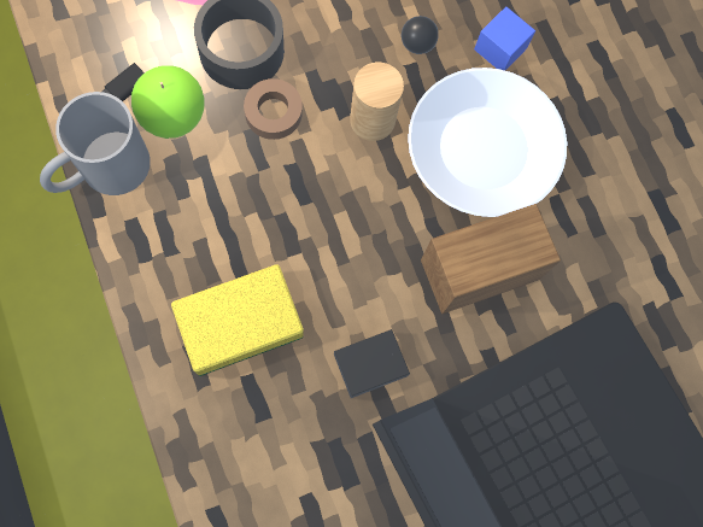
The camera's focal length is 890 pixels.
(1) Give the depth of pixel 516,514 relative to the camera. Answer in cm.
Solution: ~83.6 cm
(2) Which is more close to camera, pixel 76,298 or the mug seen at 99,138?
Solution: the mug seen at 99,138
(3) how far away is the ball seen at 420,35 from the camera in this shot
Answer in cm.
Solution: ~92.5 cm
